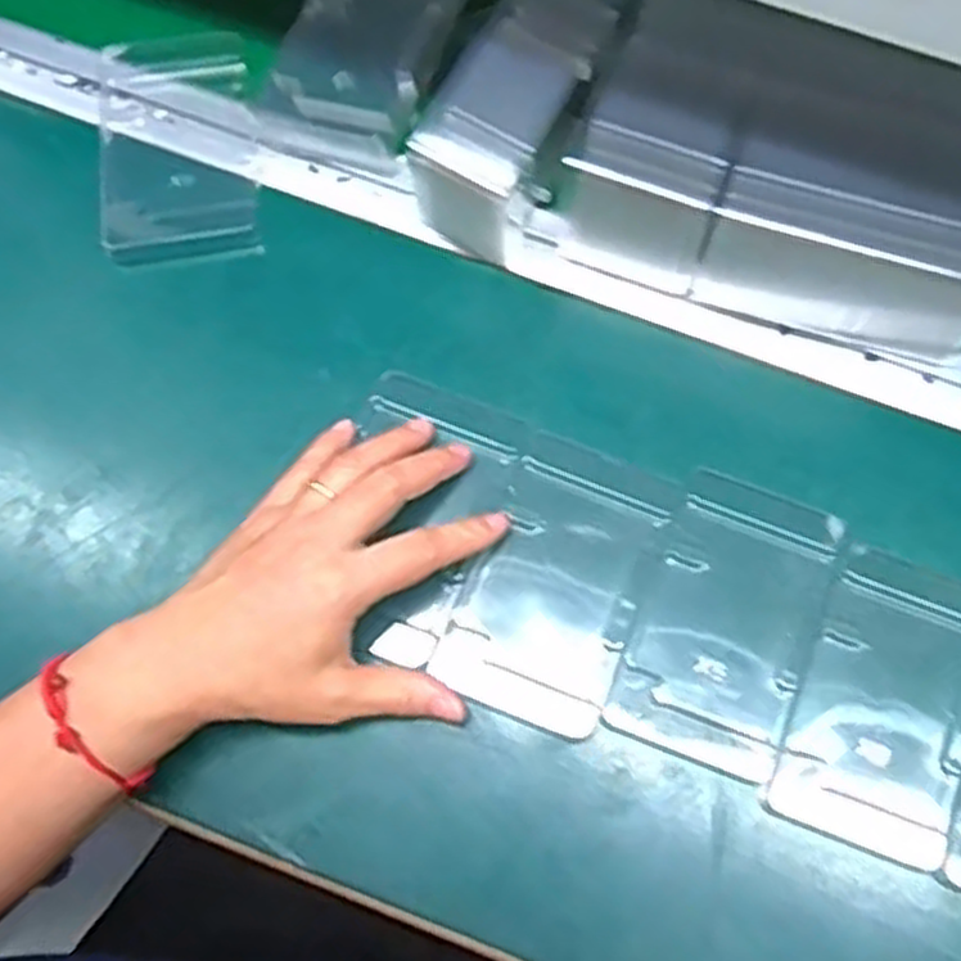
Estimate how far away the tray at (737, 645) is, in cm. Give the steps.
Endpoints: (770, 492), (683, 756)
True size ≈ 12.7 cm
Apparent size = √((770 - 683)² + (756 - 492)²) = 278 px
Focal length ≈ 970 px
Distance = focal length · true size / apparent size = 970 · 12.7 / 278 = 44.3 cm
